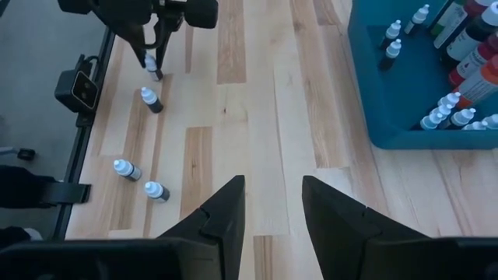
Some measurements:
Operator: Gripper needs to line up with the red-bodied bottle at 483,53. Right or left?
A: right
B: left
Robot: A
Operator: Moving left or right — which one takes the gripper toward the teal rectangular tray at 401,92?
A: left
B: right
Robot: B
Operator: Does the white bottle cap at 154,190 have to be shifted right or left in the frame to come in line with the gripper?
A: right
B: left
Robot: A
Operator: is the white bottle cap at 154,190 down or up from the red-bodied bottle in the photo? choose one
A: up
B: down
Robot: B
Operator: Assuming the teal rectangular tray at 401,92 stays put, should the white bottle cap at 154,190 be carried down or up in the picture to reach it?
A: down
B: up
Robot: B
